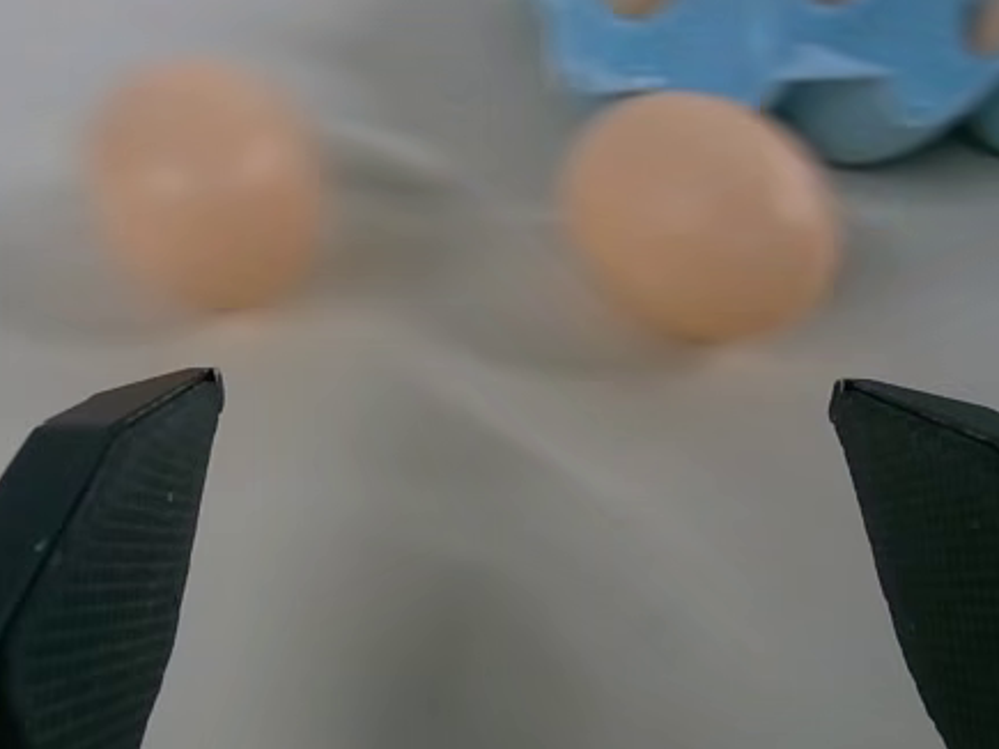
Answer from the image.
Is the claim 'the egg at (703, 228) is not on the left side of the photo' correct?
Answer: Yes.
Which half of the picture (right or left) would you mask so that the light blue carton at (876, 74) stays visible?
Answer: Left.
